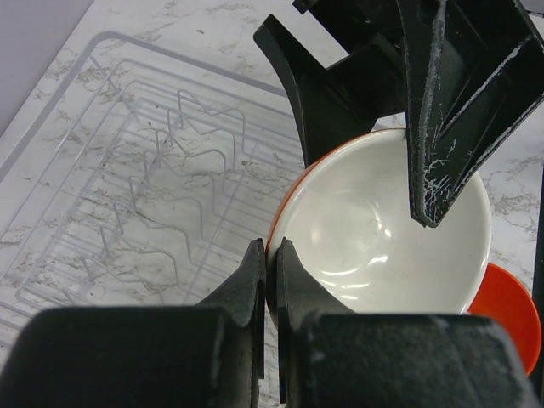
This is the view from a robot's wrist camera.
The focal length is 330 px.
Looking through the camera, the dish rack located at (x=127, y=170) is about 0.427 m away.
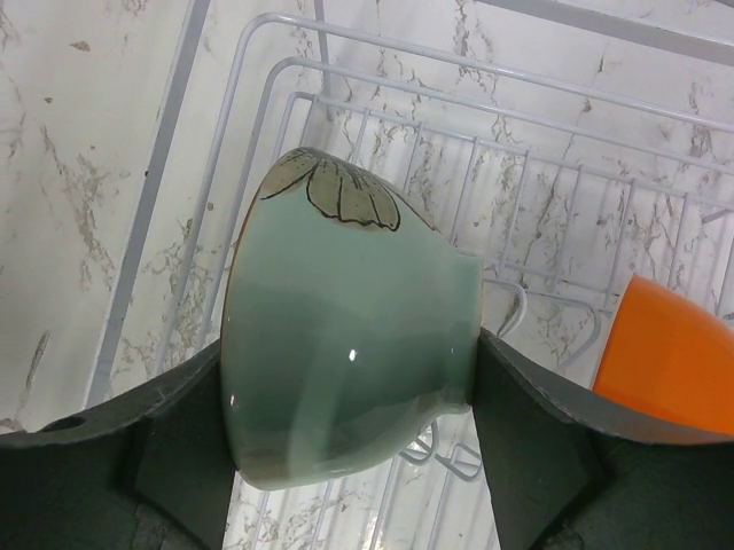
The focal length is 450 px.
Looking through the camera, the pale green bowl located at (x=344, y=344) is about 0.107 m away.
